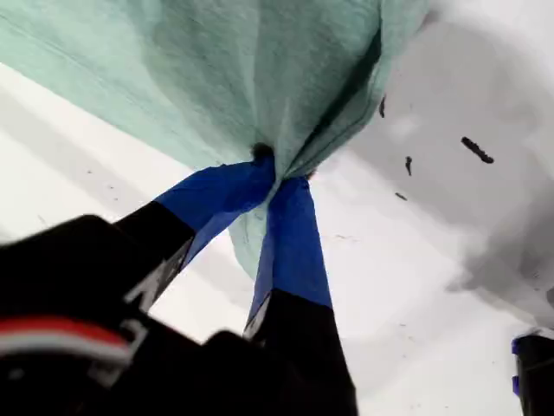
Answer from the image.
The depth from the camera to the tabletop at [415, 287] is 235 mm.
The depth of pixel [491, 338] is 243 mm.
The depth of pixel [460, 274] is 219 mm.
